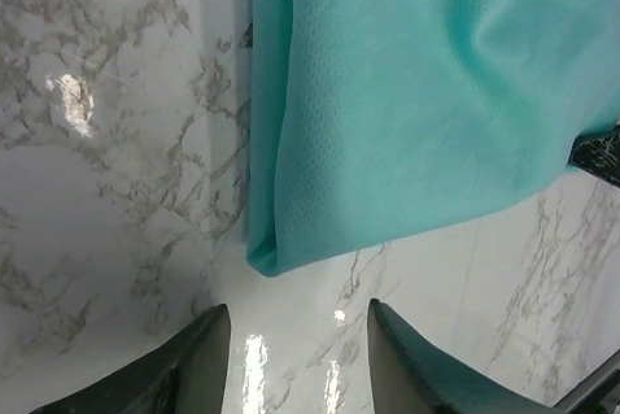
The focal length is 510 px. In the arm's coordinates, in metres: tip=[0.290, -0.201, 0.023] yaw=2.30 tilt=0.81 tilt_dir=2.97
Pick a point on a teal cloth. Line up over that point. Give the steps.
Teal cloth: at (432, 75)
Going straight down, the gripper lands at: (262, 297)
Error right in the picture ≈ 0.052 m
Error up in the picture ≈ 0.065 m
Picture right, in the arm's axes = (cos(yaw), sin(yaw)) = (cos(2.30), sin(2.30)) = (-0.666, 0.746)
Picture up, in the arm's axes = (-sin(yaw), cos(yaw)) = (-0.746, -0.666)
Move = error right * picture right + error up * picture up = 0.052 * (-0.666, 0.746) + 0.065 * (-0.746, -0.666) = (-0.083, -0.004) m
Target = tip + move = (0.290, -0.201) + (-0.083, -0.004) = (0.207, -0.205) m
Distance to move = sqrt((-0.083)^2 + (-0.004)^2) = 0.083 m
Lined up before the move (within 0.02 m)? 0.083 >= 0.02, so no
